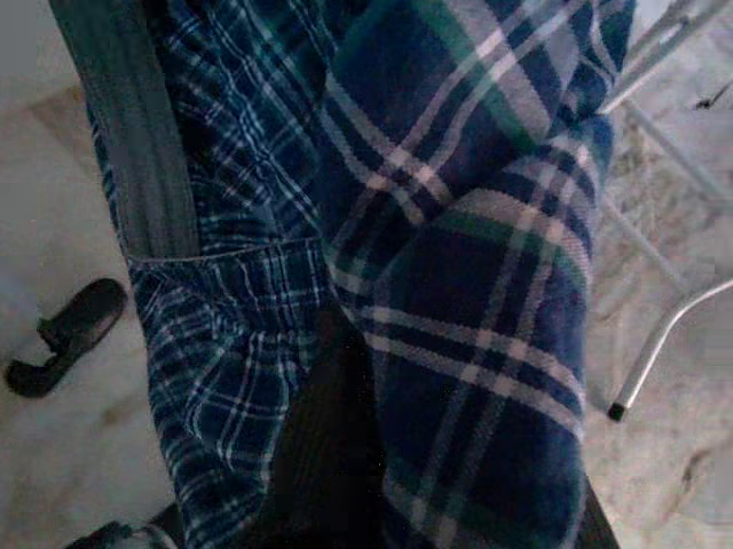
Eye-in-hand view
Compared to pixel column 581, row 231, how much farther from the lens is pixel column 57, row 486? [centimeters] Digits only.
55.3
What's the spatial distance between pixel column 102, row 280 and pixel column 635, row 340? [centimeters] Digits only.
90.2
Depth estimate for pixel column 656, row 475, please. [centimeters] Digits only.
77.8
